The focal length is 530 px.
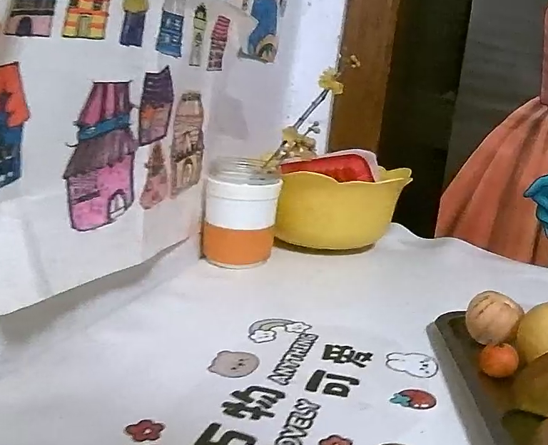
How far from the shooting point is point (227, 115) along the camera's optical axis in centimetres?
62.2

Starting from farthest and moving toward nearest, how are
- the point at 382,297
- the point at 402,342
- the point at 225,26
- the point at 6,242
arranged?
the point at 225,26
the point at 382,297
the point at 402,342
the point at 6,242

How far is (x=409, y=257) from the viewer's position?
66.9 centimetres

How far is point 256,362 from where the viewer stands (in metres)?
0.366

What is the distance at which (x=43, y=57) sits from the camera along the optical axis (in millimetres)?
322

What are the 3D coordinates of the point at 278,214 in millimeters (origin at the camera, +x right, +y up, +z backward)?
(5, 10, -639)

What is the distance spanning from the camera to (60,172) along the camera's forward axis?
36.1 centimetres

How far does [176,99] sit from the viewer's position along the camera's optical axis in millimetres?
489

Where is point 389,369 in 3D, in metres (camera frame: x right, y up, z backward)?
(0.084, -0.107, -0.368)

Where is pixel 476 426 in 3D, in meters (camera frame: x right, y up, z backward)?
(0.124, -0.126, -0.294)

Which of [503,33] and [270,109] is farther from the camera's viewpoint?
[503,33]

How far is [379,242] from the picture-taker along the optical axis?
0.722 m

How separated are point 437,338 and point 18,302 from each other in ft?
1.086

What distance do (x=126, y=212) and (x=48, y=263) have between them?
9.7 cm

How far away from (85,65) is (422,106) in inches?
28.97

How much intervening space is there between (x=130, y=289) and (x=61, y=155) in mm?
150

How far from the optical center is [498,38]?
2.933ft

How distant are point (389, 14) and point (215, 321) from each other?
21.57 inches

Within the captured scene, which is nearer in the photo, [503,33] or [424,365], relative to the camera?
[424,365]

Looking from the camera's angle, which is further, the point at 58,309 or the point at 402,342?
the point at 402,342

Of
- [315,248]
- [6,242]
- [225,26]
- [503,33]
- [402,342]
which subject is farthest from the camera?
[503,33]

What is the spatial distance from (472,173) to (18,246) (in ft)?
2.752

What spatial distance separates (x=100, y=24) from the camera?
0.360 m
